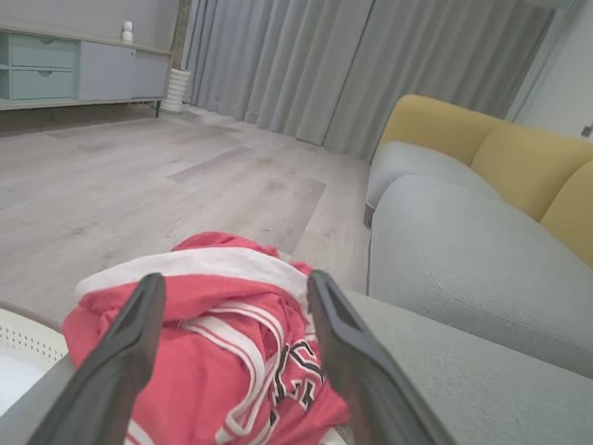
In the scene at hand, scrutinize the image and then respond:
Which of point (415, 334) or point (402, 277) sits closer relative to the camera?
point (415, 334)

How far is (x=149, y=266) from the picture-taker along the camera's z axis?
0.318 m

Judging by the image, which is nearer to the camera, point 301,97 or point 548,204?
point 548,204

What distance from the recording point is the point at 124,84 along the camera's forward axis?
232.4 centimetres

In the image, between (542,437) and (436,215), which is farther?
(436,215)

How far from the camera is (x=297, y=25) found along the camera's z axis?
3.579m

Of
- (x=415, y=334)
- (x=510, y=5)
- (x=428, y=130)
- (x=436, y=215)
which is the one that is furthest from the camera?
(x=510, y=5)

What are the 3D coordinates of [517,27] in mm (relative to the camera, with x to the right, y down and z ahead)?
(1797, -1602, 3373)

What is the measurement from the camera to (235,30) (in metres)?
3.666

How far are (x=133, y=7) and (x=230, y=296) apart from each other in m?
3.158

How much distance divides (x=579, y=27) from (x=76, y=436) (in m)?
3.633

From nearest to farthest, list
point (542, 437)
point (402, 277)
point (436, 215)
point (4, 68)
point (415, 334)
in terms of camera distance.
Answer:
point (542, 437)
point (415, 334)
point (402, 277)
point (436, 215)
point (4, 68)

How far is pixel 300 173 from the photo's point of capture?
8.447ft

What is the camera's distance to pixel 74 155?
1650 mm

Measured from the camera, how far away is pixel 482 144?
2.772 metres

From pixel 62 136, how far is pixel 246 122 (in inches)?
89.56

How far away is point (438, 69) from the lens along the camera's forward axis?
355.1 cm

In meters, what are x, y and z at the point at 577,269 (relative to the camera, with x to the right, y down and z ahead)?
(0.715, 0.124, 1.035)

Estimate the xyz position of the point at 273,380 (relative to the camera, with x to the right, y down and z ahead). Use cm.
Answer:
(-1.7, 11.8, 26.5)

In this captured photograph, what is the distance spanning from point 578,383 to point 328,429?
0.401 meters

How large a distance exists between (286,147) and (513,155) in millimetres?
1663

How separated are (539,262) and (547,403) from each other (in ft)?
2.079

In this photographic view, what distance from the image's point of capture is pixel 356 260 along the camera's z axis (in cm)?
156.9
